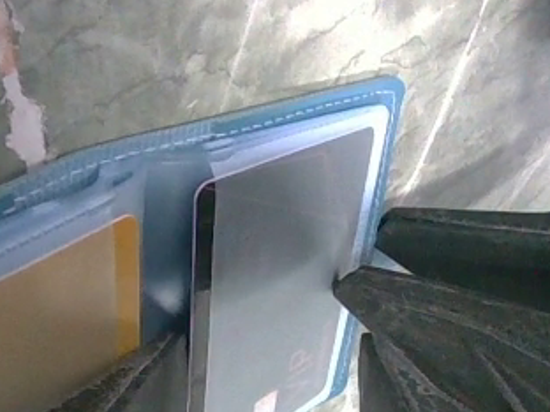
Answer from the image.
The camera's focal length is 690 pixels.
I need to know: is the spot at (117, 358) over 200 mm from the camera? No.
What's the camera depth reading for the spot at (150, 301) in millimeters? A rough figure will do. Approx. 134 mm.
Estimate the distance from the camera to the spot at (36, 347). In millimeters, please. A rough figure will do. Approx. 114 mm.
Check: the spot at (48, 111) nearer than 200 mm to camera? Yes.
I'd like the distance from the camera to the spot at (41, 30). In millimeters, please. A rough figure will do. Approx. 105 mm.
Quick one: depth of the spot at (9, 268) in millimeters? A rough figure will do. Approx. 105 mm.
